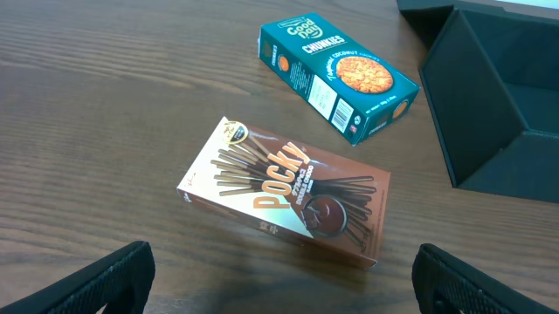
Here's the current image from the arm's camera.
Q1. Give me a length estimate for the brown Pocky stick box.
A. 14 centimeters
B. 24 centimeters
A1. A

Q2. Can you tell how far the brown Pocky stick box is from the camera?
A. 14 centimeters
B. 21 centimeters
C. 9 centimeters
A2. B

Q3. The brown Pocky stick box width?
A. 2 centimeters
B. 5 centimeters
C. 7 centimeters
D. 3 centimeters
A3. C

